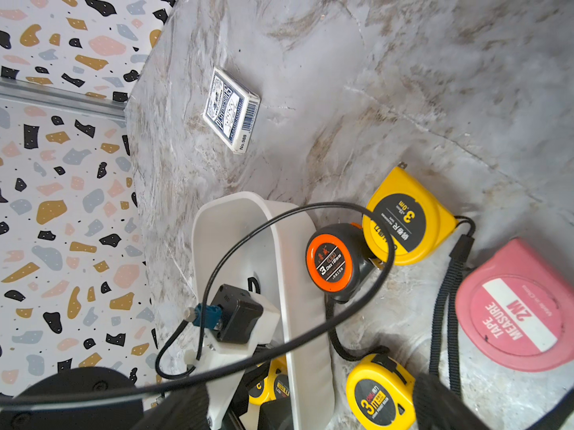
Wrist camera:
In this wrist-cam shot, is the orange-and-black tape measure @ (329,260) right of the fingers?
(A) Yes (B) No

A

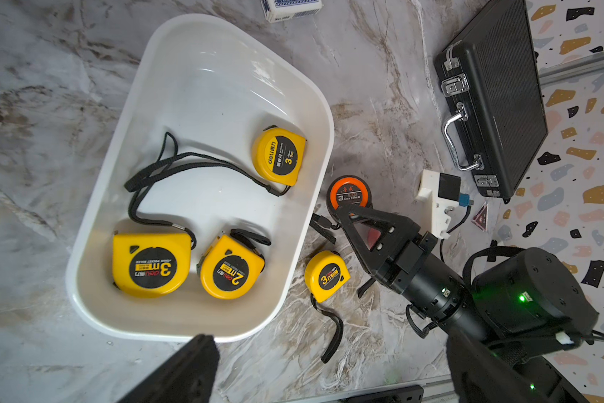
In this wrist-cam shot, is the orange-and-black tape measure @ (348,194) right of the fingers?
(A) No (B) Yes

B

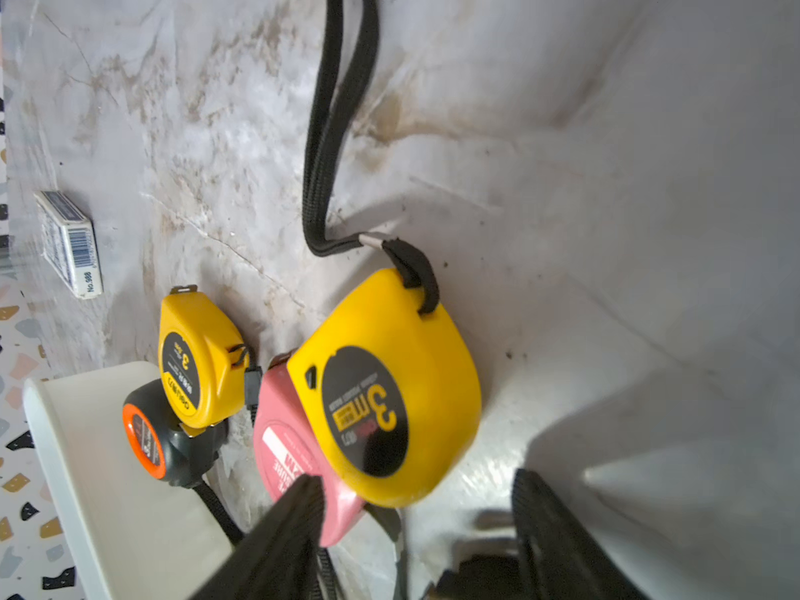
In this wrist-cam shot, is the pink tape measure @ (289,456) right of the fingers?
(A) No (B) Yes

A

